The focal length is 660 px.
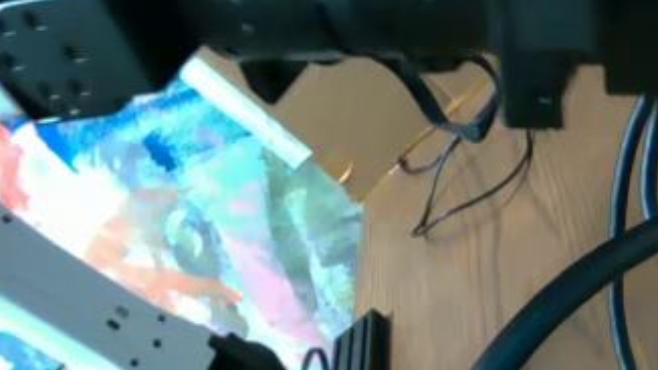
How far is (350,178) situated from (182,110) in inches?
10.38

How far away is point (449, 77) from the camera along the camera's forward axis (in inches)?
36.14

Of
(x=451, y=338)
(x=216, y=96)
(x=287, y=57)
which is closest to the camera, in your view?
(x=287, y=57)

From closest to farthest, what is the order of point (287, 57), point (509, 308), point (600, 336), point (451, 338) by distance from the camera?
point (287, 57) < point (600, 336) < point (509, 308) < point (451, 338)

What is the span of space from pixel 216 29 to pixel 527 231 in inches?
16.47

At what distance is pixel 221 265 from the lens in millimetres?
1104

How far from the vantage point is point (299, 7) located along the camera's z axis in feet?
0.595

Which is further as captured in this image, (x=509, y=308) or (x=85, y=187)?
(x=85, y=187)

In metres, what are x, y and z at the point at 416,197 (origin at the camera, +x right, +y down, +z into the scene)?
(0.112, 0.016, 0.821)

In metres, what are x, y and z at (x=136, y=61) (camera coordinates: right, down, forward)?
(-0.055, -0.035, 0.199)

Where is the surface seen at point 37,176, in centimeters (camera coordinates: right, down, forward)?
(-44.4, -0.9, 106.1)

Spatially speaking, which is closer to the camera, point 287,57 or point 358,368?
point 287,57

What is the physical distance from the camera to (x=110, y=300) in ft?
1.372

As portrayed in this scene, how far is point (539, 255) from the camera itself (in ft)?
1.695

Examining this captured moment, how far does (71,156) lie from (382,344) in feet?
2.093

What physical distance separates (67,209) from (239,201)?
273 millimetres

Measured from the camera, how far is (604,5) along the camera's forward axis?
0.394 feet

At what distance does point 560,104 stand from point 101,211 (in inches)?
40.50

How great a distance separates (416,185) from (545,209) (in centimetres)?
30.2

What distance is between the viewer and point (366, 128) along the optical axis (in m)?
0.971

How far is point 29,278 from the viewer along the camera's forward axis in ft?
1.305

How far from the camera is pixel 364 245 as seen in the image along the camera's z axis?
860 mm
